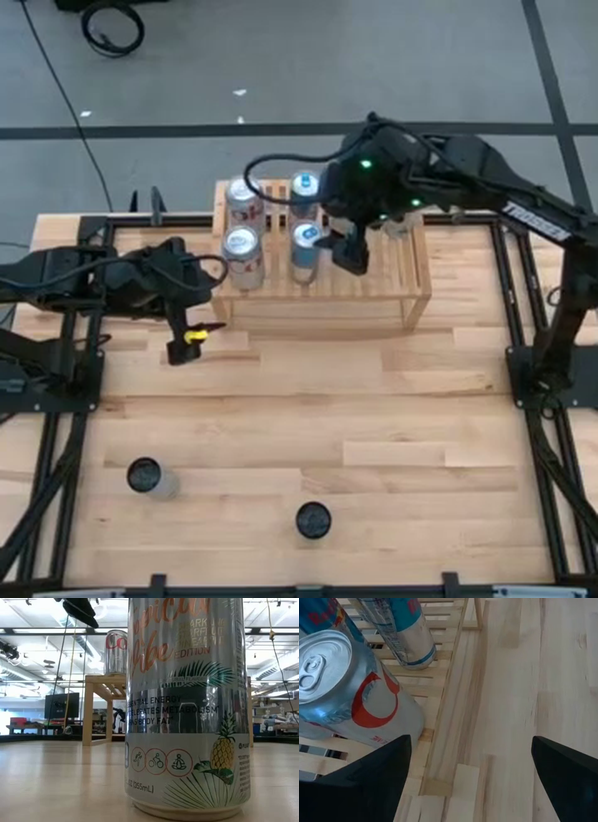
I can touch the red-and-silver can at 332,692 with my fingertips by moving 8.3 centimeters left, 2.7 centimeters up and 1.6 centimeters forward.
